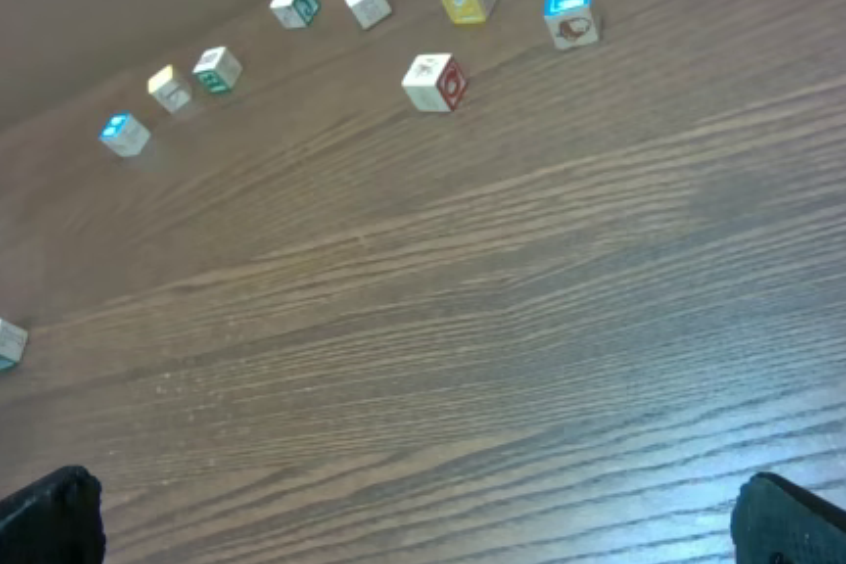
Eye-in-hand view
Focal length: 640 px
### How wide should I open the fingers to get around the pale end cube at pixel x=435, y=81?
Something like 4.6 centimetres.

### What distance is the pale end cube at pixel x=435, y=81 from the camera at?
It's about 43.8 centimetres away.

